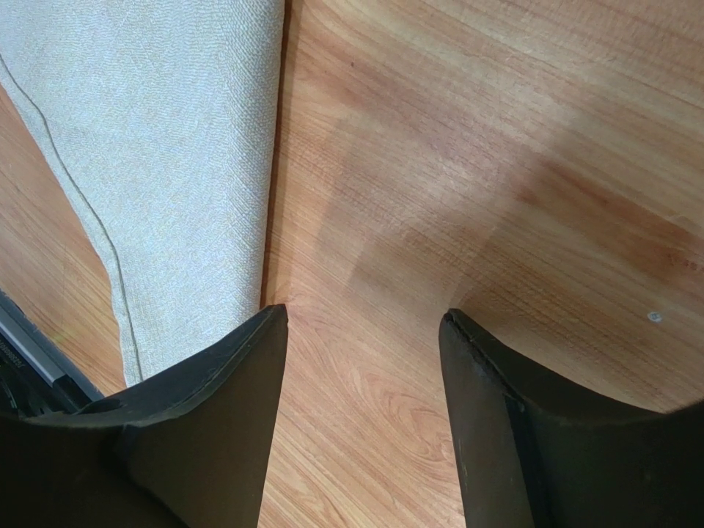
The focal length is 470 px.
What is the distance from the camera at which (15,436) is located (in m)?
0.04

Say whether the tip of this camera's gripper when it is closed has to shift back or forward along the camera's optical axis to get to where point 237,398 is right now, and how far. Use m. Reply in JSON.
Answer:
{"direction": "back", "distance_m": 0.054}

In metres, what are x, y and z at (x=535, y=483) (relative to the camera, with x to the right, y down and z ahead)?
(0.025, 0.030, 0.064)

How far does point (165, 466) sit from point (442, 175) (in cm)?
10.4

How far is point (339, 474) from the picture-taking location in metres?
0.21

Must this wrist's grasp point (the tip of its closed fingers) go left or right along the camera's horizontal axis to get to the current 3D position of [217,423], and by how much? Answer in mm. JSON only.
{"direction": "left", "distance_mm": 27}

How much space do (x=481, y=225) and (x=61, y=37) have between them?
0.672ft

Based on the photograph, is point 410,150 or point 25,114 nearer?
point 410,150

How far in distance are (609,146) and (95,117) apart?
0.696 feet

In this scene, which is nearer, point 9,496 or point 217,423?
point 9,496

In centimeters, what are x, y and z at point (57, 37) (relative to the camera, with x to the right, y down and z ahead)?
(-13.2, -10.2, 21.4)

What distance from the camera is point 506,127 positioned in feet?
0.40

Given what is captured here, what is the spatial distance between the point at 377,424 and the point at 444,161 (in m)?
0.11

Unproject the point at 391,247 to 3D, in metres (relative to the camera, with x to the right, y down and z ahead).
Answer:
(0.013, -0.005, 0.155)

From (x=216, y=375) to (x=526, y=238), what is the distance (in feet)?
0.29

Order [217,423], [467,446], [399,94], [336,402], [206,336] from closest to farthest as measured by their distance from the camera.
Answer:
[217,423]
[467,446]
[399,94]
[336,402]
[206,336]

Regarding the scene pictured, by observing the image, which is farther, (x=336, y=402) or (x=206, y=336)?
(x=206, y=336)

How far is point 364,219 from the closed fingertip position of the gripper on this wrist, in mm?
32

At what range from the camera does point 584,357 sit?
13.2 centimetres

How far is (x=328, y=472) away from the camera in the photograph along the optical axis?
21.4 cm

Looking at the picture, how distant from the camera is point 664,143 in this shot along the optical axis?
10.5cm

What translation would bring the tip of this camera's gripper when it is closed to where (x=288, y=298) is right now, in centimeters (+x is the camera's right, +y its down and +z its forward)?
(-2.8, -0.3, 4.0)

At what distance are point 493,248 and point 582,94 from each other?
4.6cm

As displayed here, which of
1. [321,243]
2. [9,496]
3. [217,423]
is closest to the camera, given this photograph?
[9,496]

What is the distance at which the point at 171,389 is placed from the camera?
84 millimetres

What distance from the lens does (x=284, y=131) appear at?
0.16 metres

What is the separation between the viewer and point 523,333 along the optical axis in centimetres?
13.9
